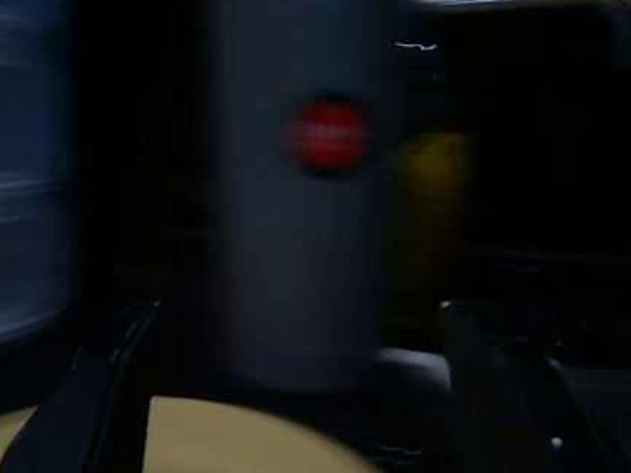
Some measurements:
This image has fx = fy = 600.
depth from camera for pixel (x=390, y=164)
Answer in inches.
14.5 in.
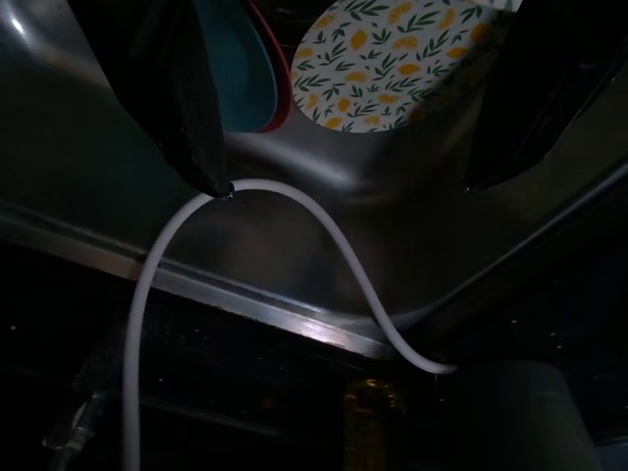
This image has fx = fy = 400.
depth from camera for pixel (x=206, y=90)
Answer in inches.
3.4 in.
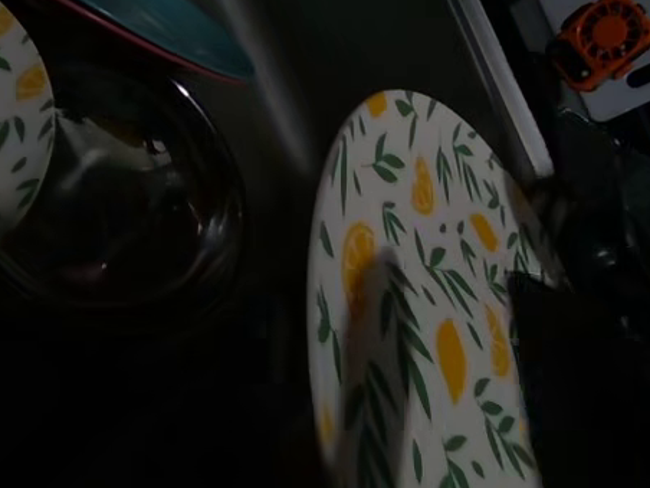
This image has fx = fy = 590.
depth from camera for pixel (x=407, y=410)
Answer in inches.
4.0 in.
